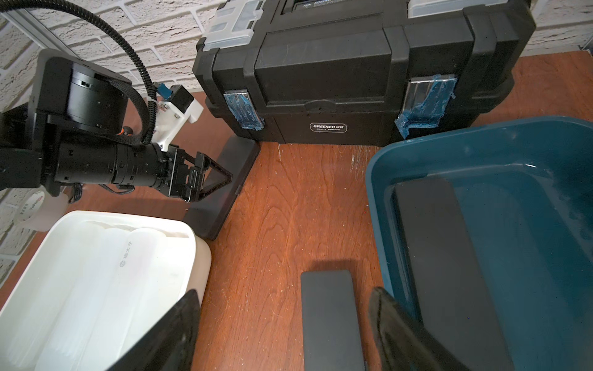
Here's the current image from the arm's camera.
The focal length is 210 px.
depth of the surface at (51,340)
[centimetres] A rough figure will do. 36 cm
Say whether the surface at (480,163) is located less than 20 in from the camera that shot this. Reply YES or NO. YES
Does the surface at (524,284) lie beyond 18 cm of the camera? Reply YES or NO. YES
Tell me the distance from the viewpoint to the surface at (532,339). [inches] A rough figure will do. 9 in
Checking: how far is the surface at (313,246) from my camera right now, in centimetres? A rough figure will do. 32 cm
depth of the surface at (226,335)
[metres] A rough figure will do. 0.30 m
